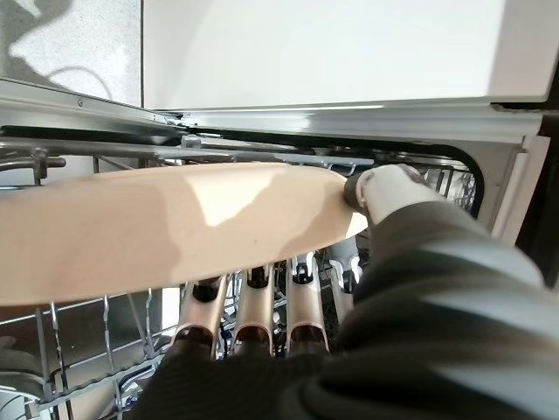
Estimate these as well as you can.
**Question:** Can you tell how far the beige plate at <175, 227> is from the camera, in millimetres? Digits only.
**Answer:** 89

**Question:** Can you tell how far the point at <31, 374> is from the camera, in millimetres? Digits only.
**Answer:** 205

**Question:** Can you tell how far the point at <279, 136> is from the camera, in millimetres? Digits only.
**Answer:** 347

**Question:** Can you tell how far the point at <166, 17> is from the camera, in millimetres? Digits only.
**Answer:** 475

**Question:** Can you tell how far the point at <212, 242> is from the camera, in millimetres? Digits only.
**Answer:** 93

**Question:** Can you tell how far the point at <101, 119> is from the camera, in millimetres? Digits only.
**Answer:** 350

